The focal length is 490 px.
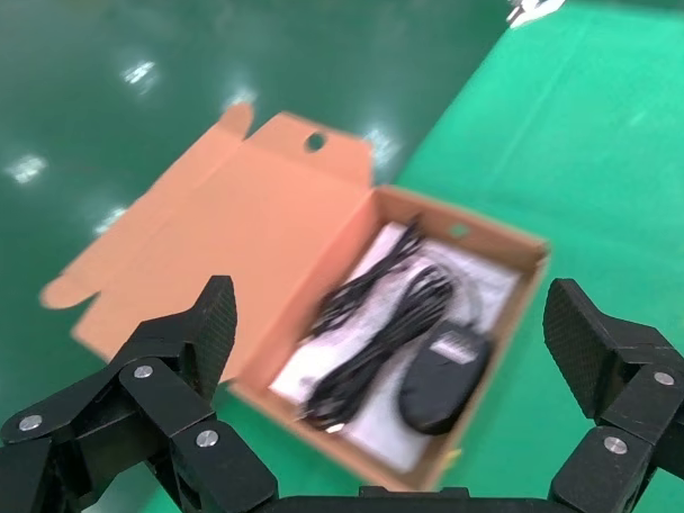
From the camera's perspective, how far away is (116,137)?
2.110ft

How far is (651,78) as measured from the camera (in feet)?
1.69

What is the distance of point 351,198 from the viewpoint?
477mm

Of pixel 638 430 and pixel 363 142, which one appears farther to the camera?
pixel 363 142

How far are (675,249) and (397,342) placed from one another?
253mm

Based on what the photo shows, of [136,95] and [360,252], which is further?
[136,95]

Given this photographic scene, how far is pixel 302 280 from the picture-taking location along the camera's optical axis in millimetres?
436

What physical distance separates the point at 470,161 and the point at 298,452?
331mm

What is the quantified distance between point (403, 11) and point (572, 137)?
32.3cm

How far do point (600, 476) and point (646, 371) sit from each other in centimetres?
3.7

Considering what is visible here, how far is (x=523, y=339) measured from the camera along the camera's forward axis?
1.315ft

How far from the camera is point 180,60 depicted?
72.6cm

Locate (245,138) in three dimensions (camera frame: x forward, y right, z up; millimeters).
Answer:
(580, -112, 138)

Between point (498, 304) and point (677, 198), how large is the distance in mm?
195

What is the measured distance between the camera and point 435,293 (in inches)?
17.06

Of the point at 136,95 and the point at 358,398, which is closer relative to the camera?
the point at 358,398

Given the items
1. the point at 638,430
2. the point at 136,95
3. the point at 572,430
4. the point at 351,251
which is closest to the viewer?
the point at 638,430

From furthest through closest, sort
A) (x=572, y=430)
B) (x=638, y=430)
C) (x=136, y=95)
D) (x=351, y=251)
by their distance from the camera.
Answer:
(x=136, y=95) > (x=351, y=251) > (x=572, y=430) > (x=638, y=430)

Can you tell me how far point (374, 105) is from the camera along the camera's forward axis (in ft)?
1.93

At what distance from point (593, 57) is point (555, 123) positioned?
0.368 ft

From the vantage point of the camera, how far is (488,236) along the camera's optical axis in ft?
1.41

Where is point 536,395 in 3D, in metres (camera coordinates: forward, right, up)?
(0.374, 0.152, -0.109)

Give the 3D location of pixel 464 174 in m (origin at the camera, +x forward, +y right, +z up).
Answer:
(0.502, 0.127, 0.084)
